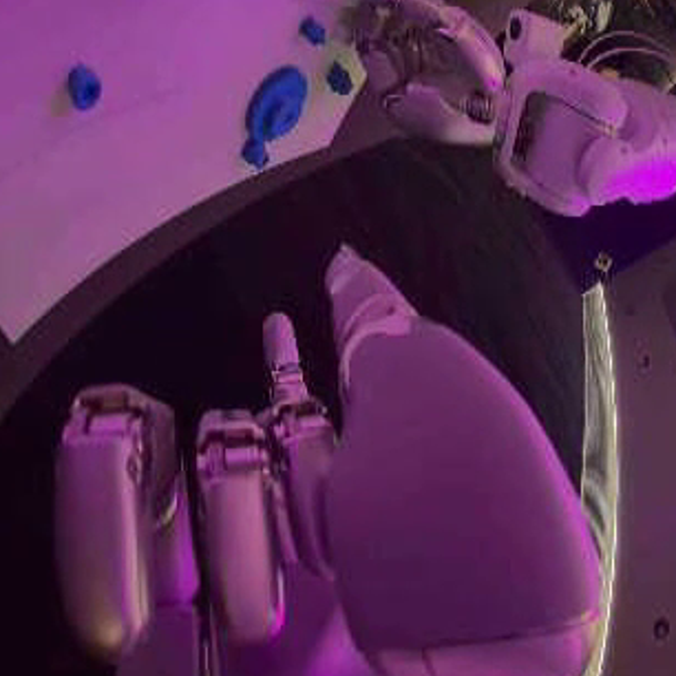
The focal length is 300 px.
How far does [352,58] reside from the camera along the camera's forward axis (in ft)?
0.852

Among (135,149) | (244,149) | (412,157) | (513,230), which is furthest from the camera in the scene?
(513,230)

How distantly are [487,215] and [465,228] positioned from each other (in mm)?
331

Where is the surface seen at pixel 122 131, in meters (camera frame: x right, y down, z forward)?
(-0.124, -0.098, 0.135)

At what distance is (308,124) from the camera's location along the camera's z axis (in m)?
0.306

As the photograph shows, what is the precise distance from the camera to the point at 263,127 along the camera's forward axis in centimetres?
23.0

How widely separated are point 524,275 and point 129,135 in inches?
73.38

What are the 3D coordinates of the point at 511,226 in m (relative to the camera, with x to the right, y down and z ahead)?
(1.077, -0.592, 1.656)

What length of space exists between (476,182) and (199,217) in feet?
5.584

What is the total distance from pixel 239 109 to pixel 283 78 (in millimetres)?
39

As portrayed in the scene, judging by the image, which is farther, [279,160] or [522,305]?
[522,305]

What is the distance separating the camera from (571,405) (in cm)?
144.8

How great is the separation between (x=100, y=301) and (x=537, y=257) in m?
2.263

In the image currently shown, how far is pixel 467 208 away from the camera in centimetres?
137.9

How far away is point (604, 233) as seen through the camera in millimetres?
2032

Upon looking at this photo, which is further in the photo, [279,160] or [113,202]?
[279,160]

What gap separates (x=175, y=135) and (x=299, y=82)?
107mm

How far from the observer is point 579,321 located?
78.63 inches

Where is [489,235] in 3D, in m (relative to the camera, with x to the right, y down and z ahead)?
(0.786, -0.452, 1.429)

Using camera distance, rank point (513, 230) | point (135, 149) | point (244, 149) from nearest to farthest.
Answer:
point (135, 149) < point (244, 149) < point (513, 230)

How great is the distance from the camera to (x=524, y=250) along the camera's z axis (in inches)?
65.14

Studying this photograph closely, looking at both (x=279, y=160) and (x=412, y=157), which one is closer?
(x=279, y=160)

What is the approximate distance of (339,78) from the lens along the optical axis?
254 millimetres
